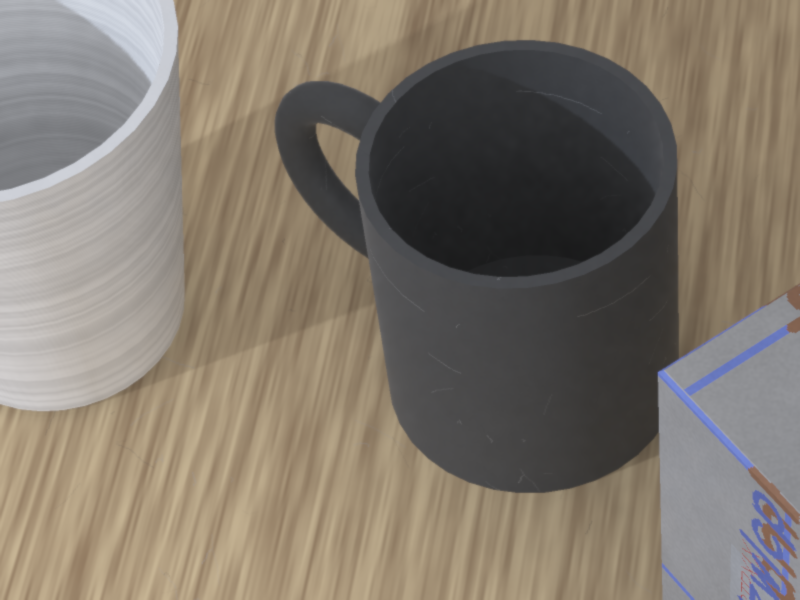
Please report the distance between the lens and the spot at pixel x=509, y=205.
The spot at pixel x=509, y=205 sits 0.638m from the camera.
How far away does the mug near x=509, y=205 sit from the point where this was shot?
The depth of the mug near x=509, y=205 is 0.638m.
Can you tell me which is farther away, the spot at pixel x=788, y=571 or the spot at pixel x=473, y=347?
Depth comparison of the spot at pixel x=788, y=571 and the spot at pixel x=473, y=347: the farther is the spot at pixel x=473, y=347.
Depth reading at the spot at pixel x=435, y=175?
From the viewpoint of this photo, the spot at pixel x=435, y=175 is 0.618m away.
how far apart the spot at pixel x=473, y=347 and the mug near x=509, y=205
As the crow flies, the spot at pixel x=473, y=347 to the mug near x=509, y=205 is 0.073m.
What is the distance between the spot at pixel x=612, y=259 and the spot at pixel x=27, y=188, measured point to point?
Taking depth into account, the spot at pixel x=612, y=259 and the spot at pixel x=27, y=188 are 0.124m apart.
